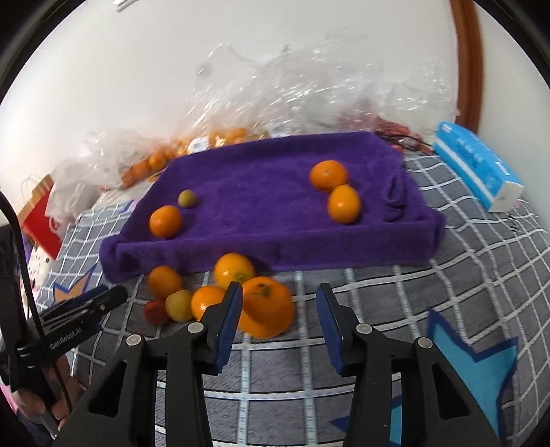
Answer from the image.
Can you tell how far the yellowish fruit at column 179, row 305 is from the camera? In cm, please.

14.8

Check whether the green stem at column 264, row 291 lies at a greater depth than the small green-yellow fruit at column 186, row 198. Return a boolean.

false

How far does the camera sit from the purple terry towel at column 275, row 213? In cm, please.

22.8

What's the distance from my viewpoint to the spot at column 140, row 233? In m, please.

0.219

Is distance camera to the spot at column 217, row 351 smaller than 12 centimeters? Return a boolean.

true

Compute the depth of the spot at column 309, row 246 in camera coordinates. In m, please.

0.162

